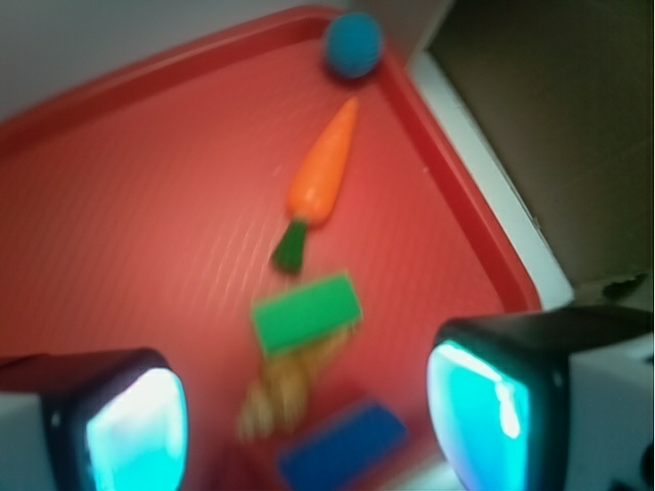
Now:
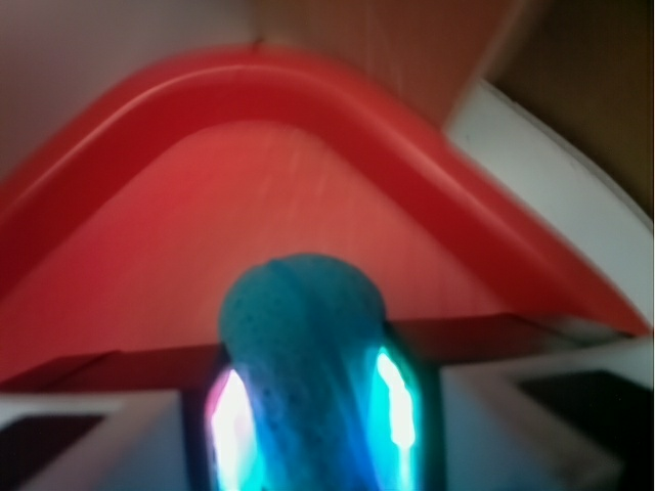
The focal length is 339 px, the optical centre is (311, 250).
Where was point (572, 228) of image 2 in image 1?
[454, 115]
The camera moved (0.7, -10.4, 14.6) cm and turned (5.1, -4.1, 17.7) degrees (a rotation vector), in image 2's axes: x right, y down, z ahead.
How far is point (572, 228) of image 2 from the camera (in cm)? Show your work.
Match in image 1: (454, 115)
Lens distortion: too large to triangulate
Depth by eye ≈ 10.6 cm
